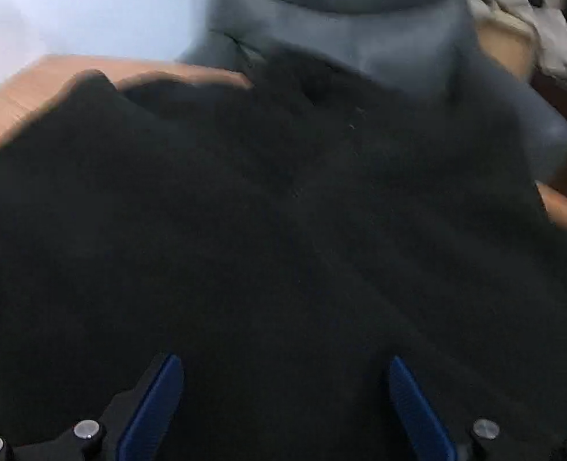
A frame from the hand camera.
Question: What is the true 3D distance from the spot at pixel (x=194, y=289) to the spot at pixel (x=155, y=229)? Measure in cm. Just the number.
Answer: 3.7

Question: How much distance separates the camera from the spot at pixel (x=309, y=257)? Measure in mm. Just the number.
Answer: 136

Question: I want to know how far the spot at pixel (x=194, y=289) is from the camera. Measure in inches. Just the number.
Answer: 5.0

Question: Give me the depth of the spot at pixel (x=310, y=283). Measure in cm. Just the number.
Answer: 12.8

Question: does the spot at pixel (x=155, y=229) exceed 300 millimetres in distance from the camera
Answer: No.

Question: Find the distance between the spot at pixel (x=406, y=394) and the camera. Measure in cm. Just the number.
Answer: 8.8

